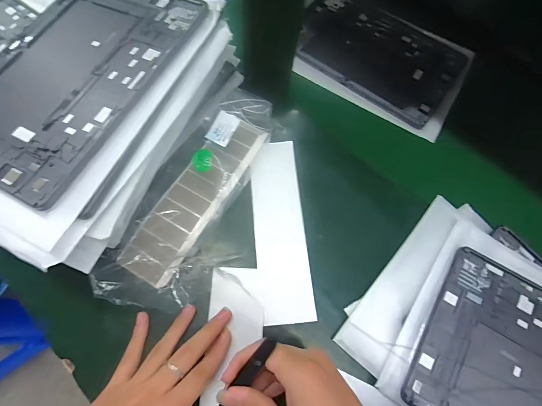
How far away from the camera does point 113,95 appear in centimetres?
27.3

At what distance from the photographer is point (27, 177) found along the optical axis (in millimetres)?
241

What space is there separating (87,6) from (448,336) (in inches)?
19.72

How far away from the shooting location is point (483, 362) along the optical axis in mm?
304

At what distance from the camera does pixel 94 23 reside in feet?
1.025

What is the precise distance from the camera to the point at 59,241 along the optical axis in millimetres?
219

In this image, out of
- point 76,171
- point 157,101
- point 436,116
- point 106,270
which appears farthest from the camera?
point 436,116

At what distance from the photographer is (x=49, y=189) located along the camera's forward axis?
0.236m

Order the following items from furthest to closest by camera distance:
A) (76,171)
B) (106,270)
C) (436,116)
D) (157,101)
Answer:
(436,116), (106,270), (157,101), (76,171)

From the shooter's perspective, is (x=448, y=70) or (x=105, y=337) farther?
(x=448, y=70)

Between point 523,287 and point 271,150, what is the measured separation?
30.1 centimetres

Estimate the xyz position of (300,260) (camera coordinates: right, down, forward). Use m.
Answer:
(0.032, 0.064, 0.348)

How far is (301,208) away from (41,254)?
0.827 ft

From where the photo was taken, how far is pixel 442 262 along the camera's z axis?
1.072ft

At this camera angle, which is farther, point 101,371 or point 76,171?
point 101,371

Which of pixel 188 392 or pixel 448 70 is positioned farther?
pixel 448 70

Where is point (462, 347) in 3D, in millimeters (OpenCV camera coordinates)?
(184, 139, 307)

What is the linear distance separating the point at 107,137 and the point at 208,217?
0.132m

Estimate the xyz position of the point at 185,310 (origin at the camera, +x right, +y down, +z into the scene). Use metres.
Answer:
(-0.085, 0.107, 0.309)

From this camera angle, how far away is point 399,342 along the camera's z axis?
308 mm

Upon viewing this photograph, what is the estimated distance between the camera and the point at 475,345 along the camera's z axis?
0.308 metres

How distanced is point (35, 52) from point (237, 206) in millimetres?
256

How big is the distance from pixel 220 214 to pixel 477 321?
283 millimetres
